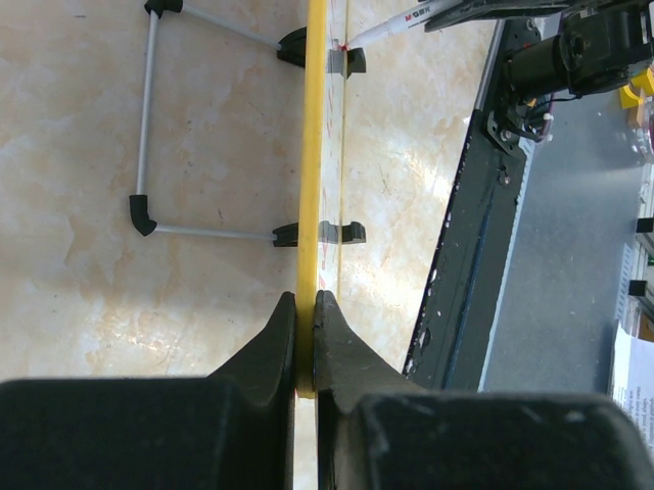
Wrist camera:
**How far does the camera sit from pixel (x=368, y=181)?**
About 40.3 cm

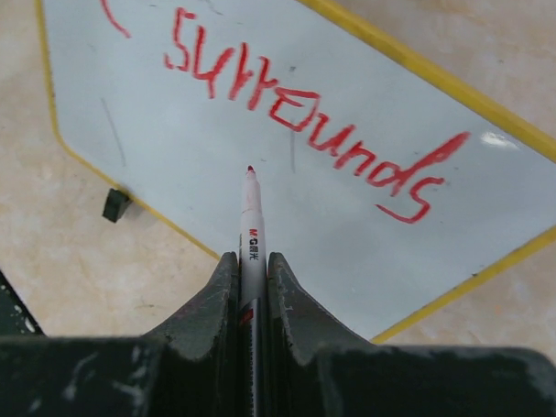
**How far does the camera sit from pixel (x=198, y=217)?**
About 29.1 cm

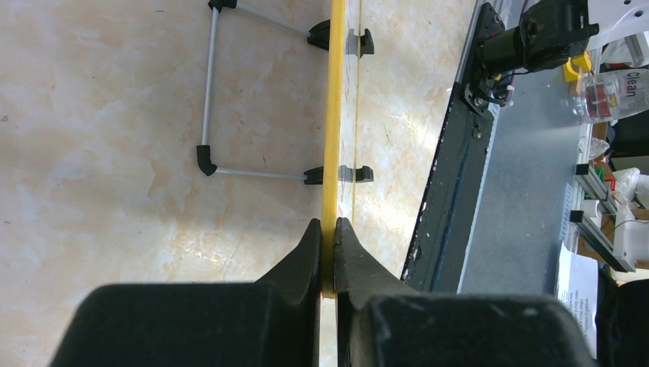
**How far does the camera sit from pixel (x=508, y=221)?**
About 59.3 cm

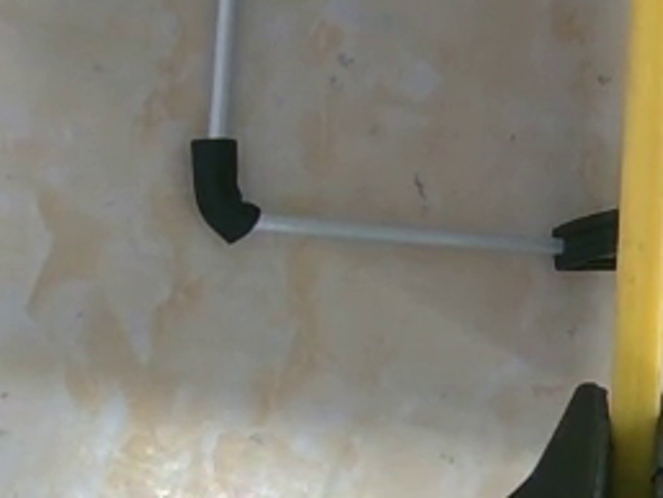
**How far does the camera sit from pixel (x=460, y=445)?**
About 31.6 cm

